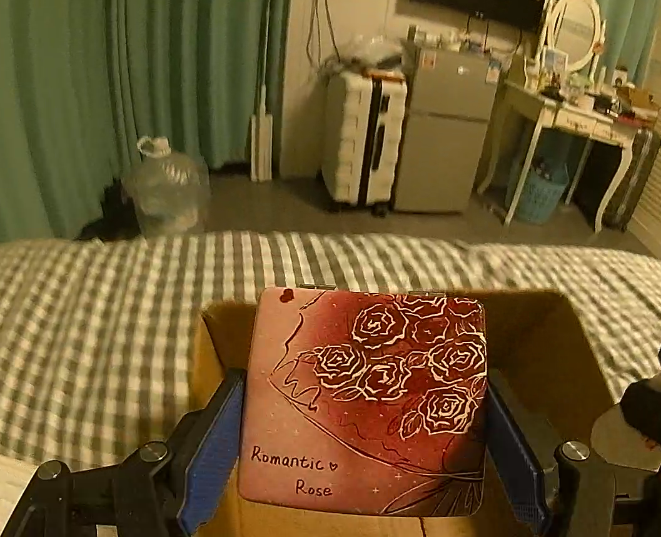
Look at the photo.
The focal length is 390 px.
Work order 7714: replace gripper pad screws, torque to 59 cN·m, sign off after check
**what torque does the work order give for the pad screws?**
59 cN·m

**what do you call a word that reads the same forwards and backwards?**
It's called a palindrome.

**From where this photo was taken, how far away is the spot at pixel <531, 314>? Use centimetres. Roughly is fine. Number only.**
22

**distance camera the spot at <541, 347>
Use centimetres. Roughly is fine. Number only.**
23

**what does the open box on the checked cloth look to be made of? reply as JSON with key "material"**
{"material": "cardboard"}

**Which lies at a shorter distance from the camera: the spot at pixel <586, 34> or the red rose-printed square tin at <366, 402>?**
red rose-printed square tin at <366, 402>

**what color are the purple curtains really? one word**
Green

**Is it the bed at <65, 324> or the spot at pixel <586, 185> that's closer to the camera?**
bed at <65, 324>

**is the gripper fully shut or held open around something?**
held open around something

